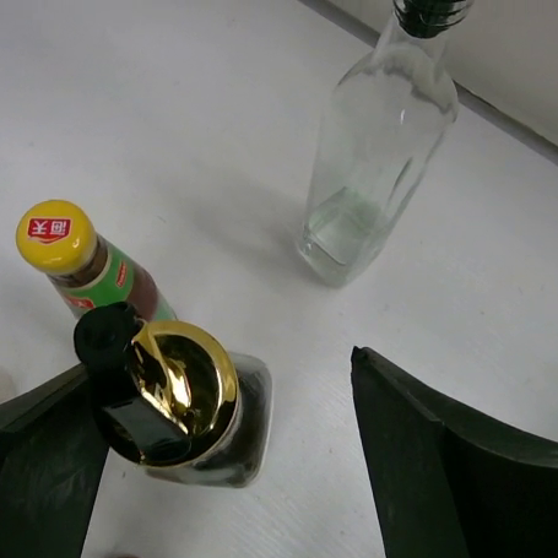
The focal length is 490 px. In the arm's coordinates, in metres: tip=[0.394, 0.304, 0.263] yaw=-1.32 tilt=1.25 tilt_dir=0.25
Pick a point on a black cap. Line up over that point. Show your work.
Black cap: pixel (423, 19)
Where the gripper would land: (248, 436)
Error right in the image ~ 0.070 m
Error up in the image ~ 0.124 m
Image right, in the arm's axes = (cos(yaw), sin(yaw)) = (cos(-1.32), sin(-1.32)) = (0.248, -0.969)
Image up, in the arm's axes = (-sin(yaw), cos(yaw)) = (0.969, 0.248)
Move = error right * image right + error up * image up = 0.070 * (0.248, -0.969) + 0.124 * (0.969, 0.248) = (0.138, -0.037) m
New position = tip + move = (0.394, 0.304) + (0.138, -0.037) = (0.532, 0.267) m
Distance to move = sqrt(0.138**2 + (-0.037)**2) = 0.143 m
Lined up before moving (within 0.02 m)? 0.143 >= 0.02, so no
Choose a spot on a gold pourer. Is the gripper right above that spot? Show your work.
Gold pourer: pixel (164, 380)
Where the gripper would land: (248, 436)
Error right in the image ~ -0.012 m
Error up in the image ~ -0.018 m, ignoring height (the point only appears above the landing spot because of the viewpoint)
Image right, in the arm's axes = (cos(yaw), sin(yaw)) = (cos(-1.32), sin(-1.32)) = (0.248, -0.969)
Image up, in the arm's axes = (-sin(yaw), cos(yaw)) = (0.969, 0.248)
Move = error right * image right + error up * image up = -0.012 * (0.248, -0.969) + (-0.018) * (0.969, 0.248) = (-0.020, 0.007) m
New position = tip + move = (0.394, 0.304) + (-0.020, 0.007) = (0.374, 0.311) m
Distance to move = sqrt((-0.020)**2 + 0.007**2) = 0.021 m
Lined up (within 0.02 m)? 0.021 >= 0.02, so no
